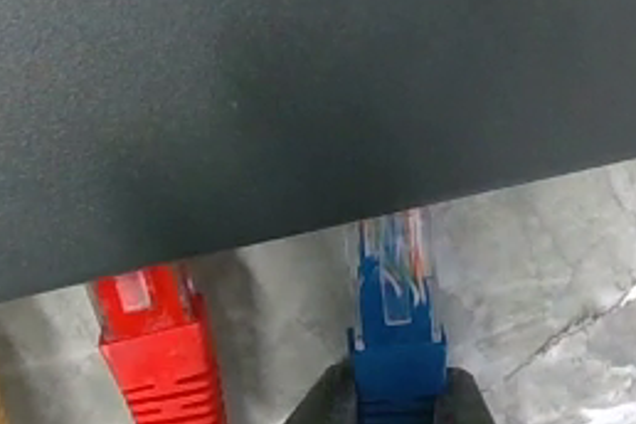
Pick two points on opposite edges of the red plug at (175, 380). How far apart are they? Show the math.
Real size: about 1.3 cm
Endpoints: (120, 393), (217, 372)
Size in pixels = sqrt((217 - 120)^2 + (393 - 372)^2) = 99 px
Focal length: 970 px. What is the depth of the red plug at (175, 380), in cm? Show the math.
Depth = focal length * real size / size in pixels = 970 * 1.3 / 99 = 12.7 cm
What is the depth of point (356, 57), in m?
0.106
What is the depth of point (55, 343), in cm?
13.9
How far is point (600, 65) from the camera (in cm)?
11.1
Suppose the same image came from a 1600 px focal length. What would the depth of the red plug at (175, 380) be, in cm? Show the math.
Depth = focal length * real size / size in pixels = 1600 * 1.3 / 99 = 21.0 cm
